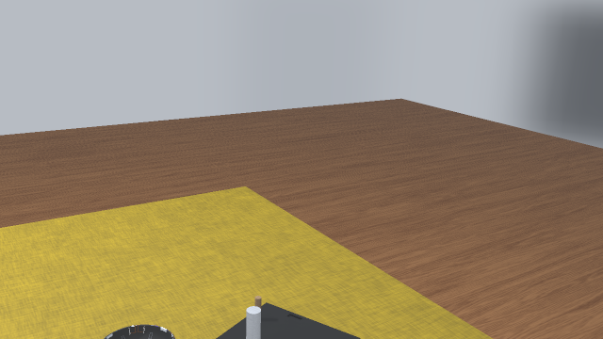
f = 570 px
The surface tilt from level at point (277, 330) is 0°.
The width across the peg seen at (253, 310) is 18 millimeters.
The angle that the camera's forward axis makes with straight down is 73°.
